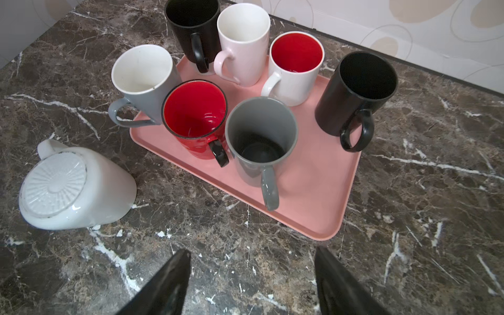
The vertical direction in the picture that takes the pink tray seen at (315, 180) to the grey mug seen at (261, 124) is up.
Considering only the image's vertical axis, the way the red mug seen at (195, 105) lies from the pink tray seen at (315, 180) is up.
Left/right direction to push the pink tray seen at (315, 180) to the red mug seen at (195, 105): left.
the location of the grey mug seen at (261, 124) relative to the white mug seen at (244, 22), in camera left/right, up/down, forward/back: 2.6 cm right, 16.3 cm down and 4.6 cm back
